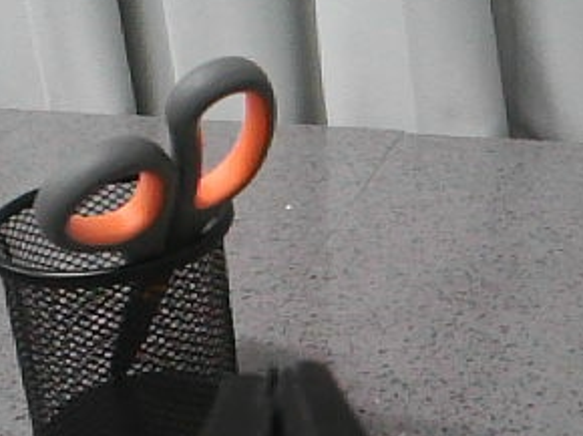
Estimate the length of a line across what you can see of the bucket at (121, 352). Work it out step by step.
Real span ≈ 7.7 cm
Opposite edges: (17, 351), (234, 345)
Apparent span = √((234 − 17)² + (351 − 345)²) = 217 px
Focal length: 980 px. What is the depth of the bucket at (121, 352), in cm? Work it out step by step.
Depth = focal length × real span / apparent span = 980 × 7.7 / 217 = 34.8 cm
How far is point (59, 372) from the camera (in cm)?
33.4
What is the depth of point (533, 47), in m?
0.67
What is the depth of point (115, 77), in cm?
75.5
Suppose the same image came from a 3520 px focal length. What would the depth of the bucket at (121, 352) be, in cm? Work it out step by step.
Depth = focal length × real span / apparent span = 3520 × 7.7 / 217 = 124.9 cm
